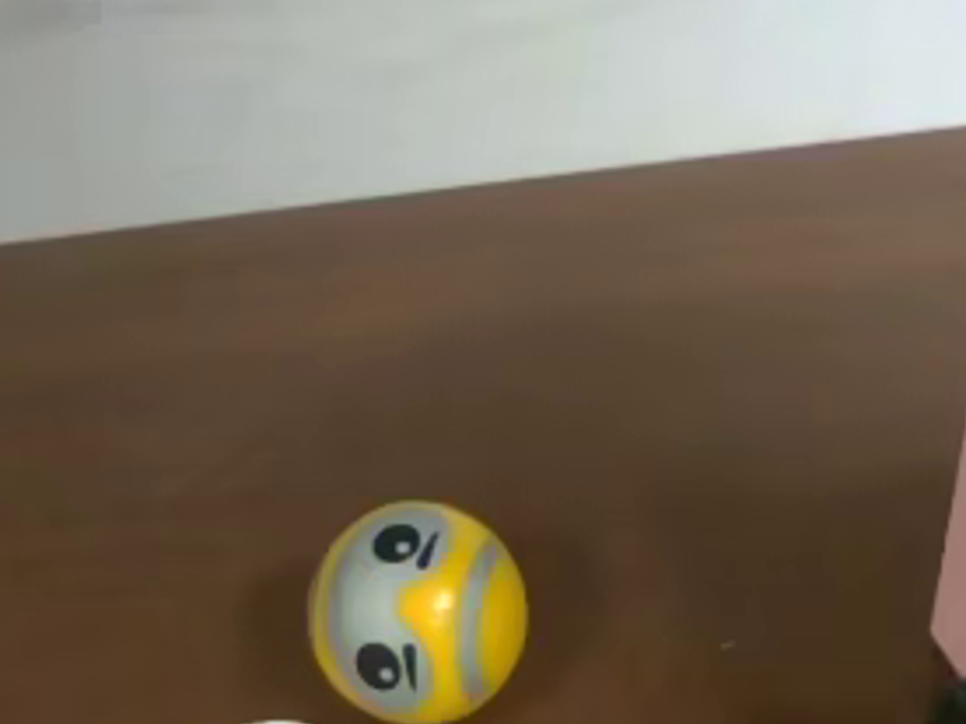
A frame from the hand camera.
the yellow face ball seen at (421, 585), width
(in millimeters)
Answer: Measured across, the yellow face ball seen at (421, 585) comes to 56 mm.
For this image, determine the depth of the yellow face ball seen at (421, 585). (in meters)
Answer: In camera coordinates, the yellow face ball seen at (421, 585) has a depth of 0.281 m.
